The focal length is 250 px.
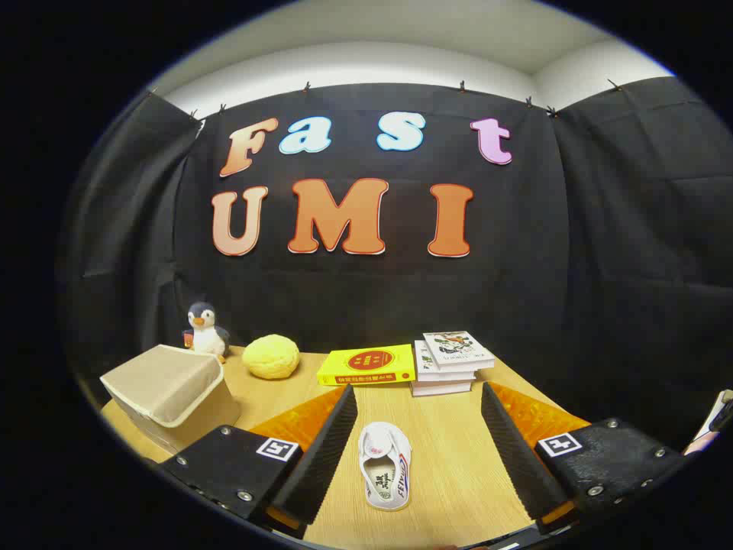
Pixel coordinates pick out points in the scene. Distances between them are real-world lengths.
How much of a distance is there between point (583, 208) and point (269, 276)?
1311mm

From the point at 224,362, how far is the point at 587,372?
1.38 meters

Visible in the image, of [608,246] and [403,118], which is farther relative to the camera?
[403,118]

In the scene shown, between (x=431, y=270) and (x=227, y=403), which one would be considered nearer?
(x=227, y=403)

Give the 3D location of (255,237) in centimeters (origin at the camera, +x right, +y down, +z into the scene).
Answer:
(-45.5, -17.1, 93.8)

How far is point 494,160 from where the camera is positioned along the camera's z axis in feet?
2.67

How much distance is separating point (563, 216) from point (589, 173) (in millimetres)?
263

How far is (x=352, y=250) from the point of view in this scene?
2.955 feet

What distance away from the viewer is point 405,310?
90.3 centimetres

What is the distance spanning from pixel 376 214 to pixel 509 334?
2.467ft

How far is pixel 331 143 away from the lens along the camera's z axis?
0.88m

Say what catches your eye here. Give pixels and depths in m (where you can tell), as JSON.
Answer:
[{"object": "single white shoe", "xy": [385, 465], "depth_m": 0.287}, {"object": "round yellow plush ball", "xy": [270, 356], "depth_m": 0.625}, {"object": "wooden counter", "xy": [447, 473]}, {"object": "beige storage box", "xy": [168, 391]}, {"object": "small penguin plush toy", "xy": [205, 330], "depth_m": 0.688}, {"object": "yellow book", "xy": [368, 365], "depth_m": 0.648}]

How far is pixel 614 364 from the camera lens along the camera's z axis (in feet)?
1.72

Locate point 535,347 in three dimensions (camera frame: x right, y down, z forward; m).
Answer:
(0.696, 0.355, 0.835)

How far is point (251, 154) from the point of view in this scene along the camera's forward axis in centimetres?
92.9

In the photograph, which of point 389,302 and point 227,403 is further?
point 389,302

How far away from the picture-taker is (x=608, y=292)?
594mm

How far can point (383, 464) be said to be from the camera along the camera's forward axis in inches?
11.44
